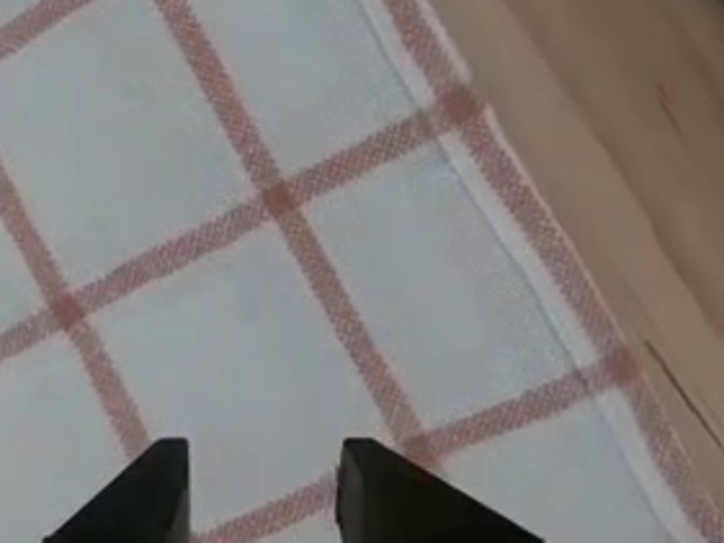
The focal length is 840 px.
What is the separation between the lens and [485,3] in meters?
0.192

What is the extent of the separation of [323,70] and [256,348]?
6.5cm

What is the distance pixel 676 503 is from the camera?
7.74 inches

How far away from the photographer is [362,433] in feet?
0.639

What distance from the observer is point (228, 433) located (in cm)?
19.4

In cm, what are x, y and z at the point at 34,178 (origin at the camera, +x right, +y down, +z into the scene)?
(-7.8, -2.3, 19.1)

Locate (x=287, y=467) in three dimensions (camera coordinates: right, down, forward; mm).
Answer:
(-18, 46, 195)

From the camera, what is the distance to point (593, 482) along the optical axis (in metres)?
0.196

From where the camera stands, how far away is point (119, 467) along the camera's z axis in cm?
19.4

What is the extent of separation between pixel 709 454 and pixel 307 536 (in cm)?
9.0

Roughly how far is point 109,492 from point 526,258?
0.132m

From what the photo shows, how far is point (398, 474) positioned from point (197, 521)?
0.117 metres

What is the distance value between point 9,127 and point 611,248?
0.459 feet

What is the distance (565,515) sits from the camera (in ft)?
0.644

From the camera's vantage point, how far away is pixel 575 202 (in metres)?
0.194

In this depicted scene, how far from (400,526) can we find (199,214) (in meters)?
0.123

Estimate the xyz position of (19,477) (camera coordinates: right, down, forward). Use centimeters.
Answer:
(-8.5, 5.1, 19.4)

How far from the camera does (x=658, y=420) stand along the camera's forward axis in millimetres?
196
